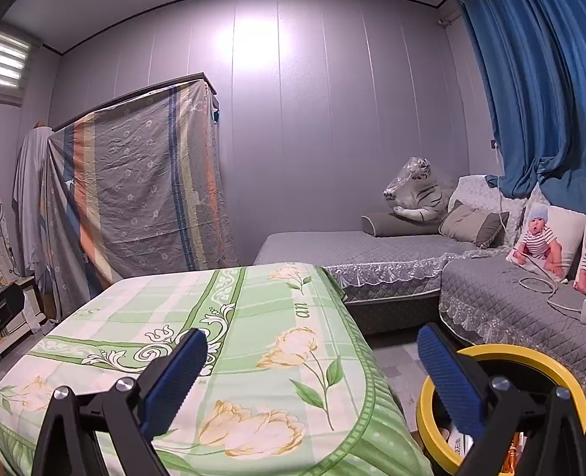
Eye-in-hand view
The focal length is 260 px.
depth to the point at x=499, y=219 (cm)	127
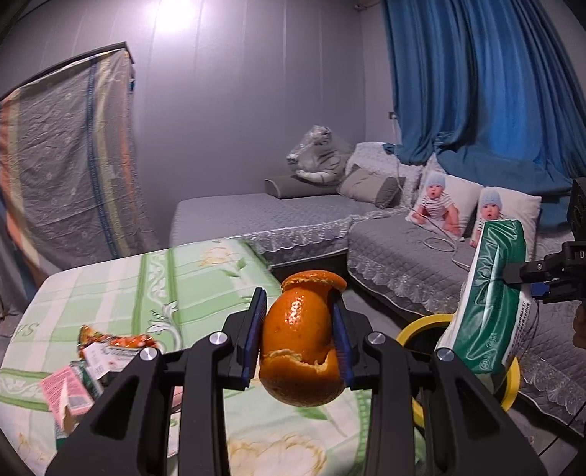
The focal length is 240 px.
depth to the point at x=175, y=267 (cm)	55
